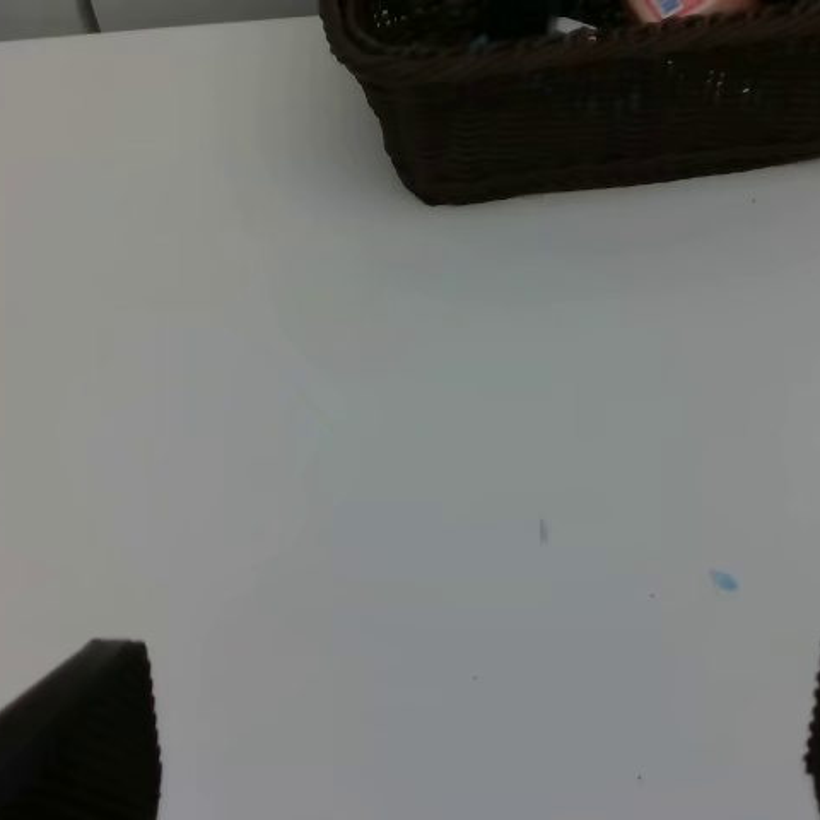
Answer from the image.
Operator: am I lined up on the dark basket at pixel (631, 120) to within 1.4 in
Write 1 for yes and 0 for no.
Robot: 0
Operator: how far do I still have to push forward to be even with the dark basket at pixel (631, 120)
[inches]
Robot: 17
